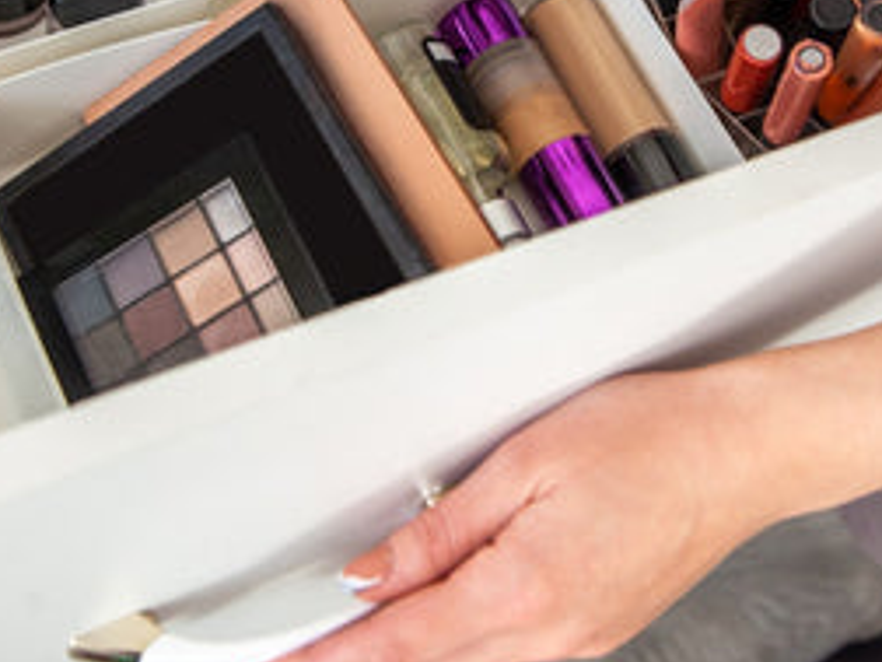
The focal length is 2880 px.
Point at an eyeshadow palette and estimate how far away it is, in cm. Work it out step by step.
Location: (201, 215)
Edge pixels: (26, 302), (355, 141)
Size in the image = √((355 - 26)² + (302 - 141)²) = 366 px
Actual size ≈ 13.2 cm
Depth = focal length × actual size / size in the image = 2880 × 13.2 / 366 = 103.9 cm
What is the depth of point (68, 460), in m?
0.885
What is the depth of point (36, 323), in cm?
103.4
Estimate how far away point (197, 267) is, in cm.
103.6
